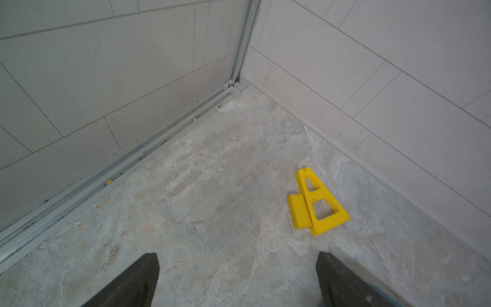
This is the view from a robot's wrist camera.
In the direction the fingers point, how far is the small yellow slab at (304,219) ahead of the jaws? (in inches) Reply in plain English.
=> The fingertips would come level with the small yellow slab at (304,219) after a forward move of 6.9 inches.
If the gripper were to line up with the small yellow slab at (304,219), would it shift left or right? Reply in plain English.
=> To line up with the small yellow slab at (304,219), the gripper must shift right.
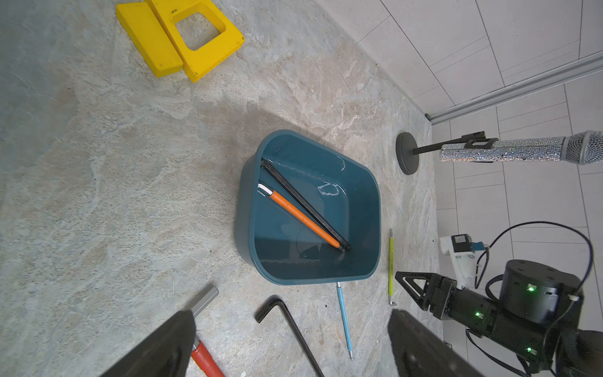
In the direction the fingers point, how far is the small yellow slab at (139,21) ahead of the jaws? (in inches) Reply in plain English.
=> The fingertips would come level with the small yellow slab at (139,21) after a forward move of 7.6 inches.
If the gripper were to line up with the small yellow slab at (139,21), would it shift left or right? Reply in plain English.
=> To line up with the small yellow slab at (139,21), the gripper must shift left.
